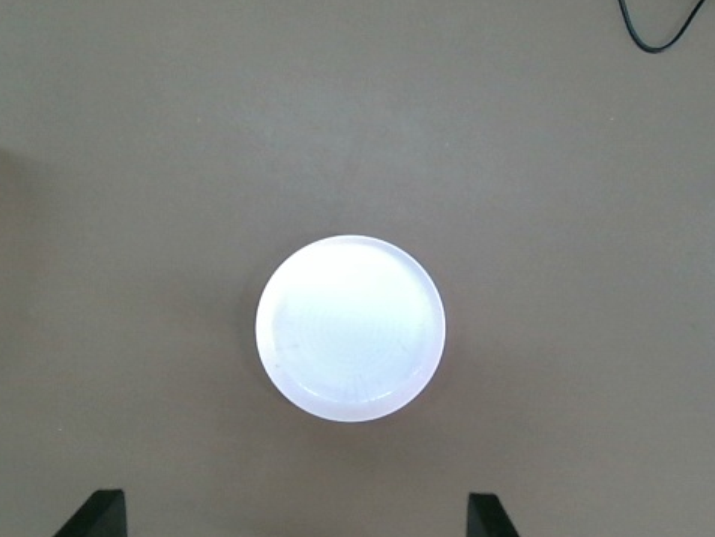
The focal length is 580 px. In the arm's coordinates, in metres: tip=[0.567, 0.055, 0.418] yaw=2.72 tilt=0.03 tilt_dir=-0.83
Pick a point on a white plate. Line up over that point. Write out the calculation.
White plate: pixel (348, 330)
Where the gripper would land: (336, 312)
Error right in the picture ~ 0.012 m
Error up in the picture ~ -0.018 m
Picture right, in the arm's axes = (cos(yaw), sin(yaw)) = (cos(2.72), sin(2.72)) = (-0.912, 0.409)
Picture up, in the arm's axes = (-sin(yaw), cos(yaw)) = (-0.409, -0.912)
Move = error right * picture right + error up * picture up = 0.012 * (-0.912, 0.409) + (-0.018) * (-0.409, -0.912) = (-0.004, 0.021) m
Goal = tip + move = (0.567, 0.055) + (-0.004, 0.021) = (0.563, 0.076) m
Distance to move = sqrt((-0.004)**2 + 0.021**2) = 0.021 m
Already lined up (within 0.02 m)? 0.021 >= 0.02, so no
